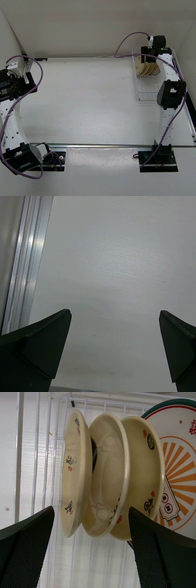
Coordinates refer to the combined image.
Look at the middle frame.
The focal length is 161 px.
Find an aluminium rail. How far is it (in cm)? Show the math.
Location: (27, 265)
Edge pixels: (13, 262), (38, 267)
Apparent size = sqrt((38 - 13)^2 + (267 - 262)^2) = 25 px
Physical size ≈ 5.9 cm
Distance from the camera = focal length * physical size / apparent size = 161 * 5.9 / 25 = 38.0 cm
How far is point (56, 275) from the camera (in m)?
0.376
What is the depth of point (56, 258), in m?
0.376
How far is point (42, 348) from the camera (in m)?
0.099
